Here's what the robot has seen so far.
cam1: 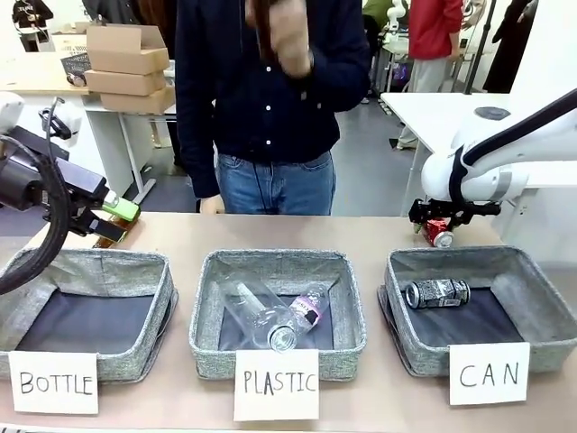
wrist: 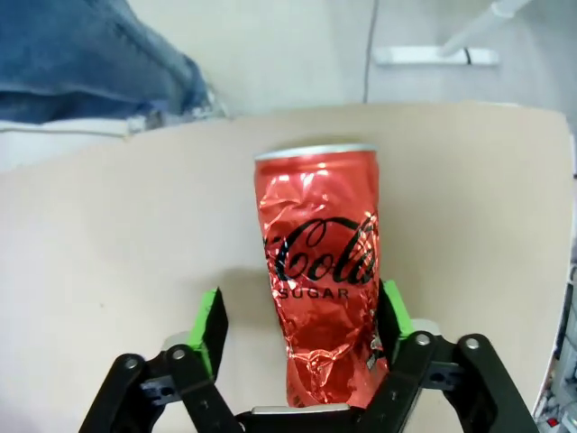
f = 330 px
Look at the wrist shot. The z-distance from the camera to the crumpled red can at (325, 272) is 0.12 metres.
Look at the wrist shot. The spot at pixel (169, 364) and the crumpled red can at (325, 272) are 0.06 metres apart.
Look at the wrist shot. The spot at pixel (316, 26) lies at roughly 0.91 metres from the camera.
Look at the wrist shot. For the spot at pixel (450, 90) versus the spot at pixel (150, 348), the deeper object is the spot at pixel (450, 90).
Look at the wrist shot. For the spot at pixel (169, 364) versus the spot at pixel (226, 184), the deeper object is the spot at pixel (226, 184).
